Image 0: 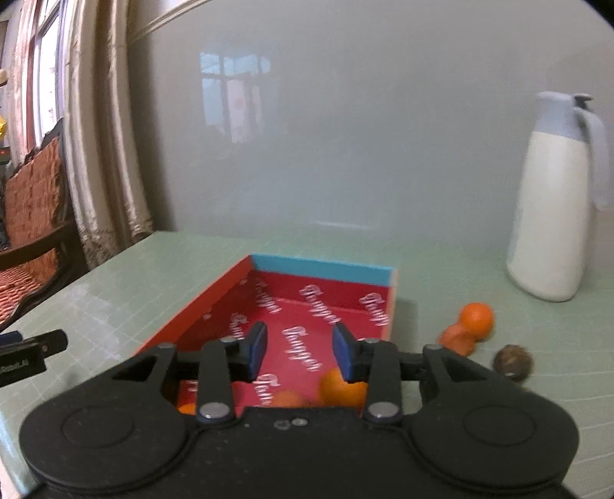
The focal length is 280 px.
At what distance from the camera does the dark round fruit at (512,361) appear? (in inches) 7.1
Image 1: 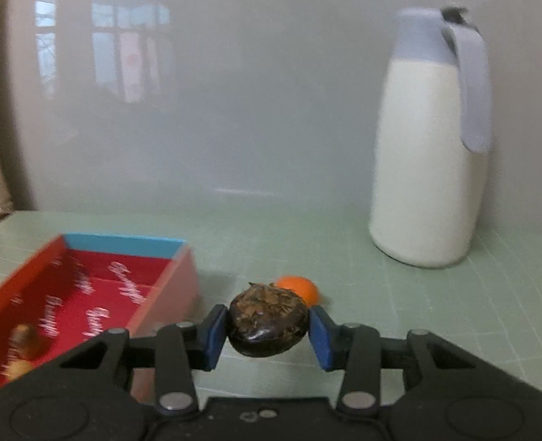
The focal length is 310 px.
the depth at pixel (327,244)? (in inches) 14.1
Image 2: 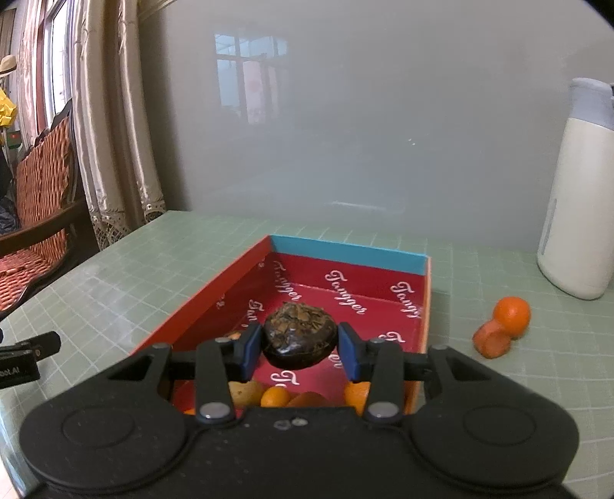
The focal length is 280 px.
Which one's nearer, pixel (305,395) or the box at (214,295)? pixel (305,395)
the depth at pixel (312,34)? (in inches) 13.8
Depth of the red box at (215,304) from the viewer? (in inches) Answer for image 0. 10.8
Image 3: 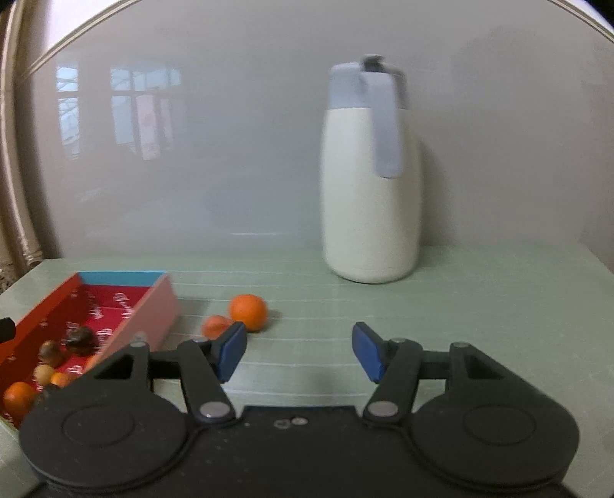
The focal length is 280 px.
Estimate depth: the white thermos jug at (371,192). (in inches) 11.6
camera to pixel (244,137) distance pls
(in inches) 16.4
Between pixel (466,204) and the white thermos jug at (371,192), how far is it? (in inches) 9.0
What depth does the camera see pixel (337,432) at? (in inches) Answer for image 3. 2.0
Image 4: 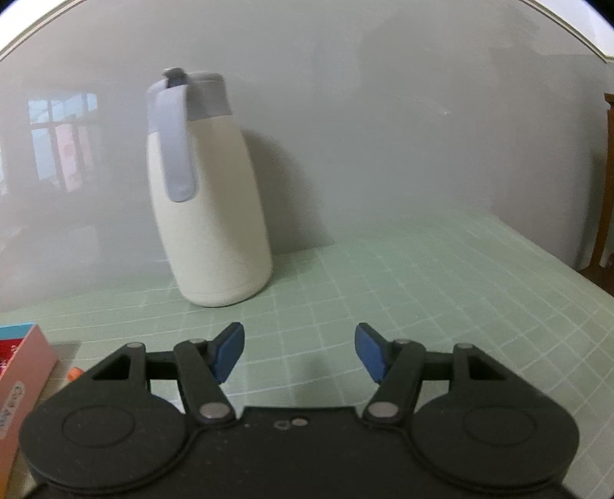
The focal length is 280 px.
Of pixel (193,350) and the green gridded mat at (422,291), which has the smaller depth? pixel (193,350)
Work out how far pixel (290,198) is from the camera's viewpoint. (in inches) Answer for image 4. 16.3
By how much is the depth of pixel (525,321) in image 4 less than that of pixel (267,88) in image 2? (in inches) 8.4
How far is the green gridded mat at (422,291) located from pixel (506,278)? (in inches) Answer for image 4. 4.8
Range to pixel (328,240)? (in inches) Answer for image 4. 17.7
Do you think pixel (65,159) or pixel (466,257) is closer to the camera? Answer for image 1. pixel (466,257)
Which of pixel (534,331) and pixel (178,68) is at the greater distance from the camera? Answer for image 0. pixel (178,68)
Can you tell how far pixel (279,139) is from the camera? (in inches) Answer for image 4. 14.8
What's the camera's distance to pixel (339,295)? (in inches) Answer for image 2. 11.4
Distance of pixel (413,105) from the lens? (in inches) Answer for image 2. 13.6
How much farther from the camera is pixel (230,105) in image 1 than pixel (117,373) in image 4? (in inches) 13.2
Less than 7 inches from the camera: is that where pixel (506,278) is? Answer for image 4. No
